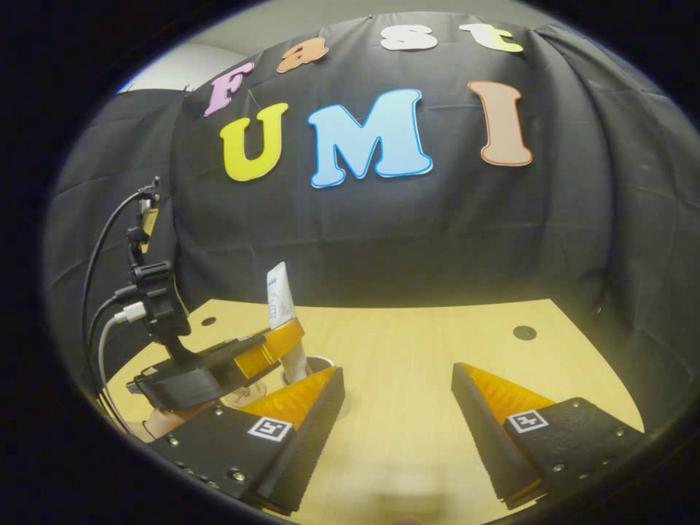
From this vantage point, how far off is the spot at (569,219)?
About 16.4in.
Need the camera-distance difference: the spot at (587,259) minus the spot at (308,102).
About -7.5in.
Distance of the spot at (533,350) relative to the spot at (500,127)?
About 23.8in.
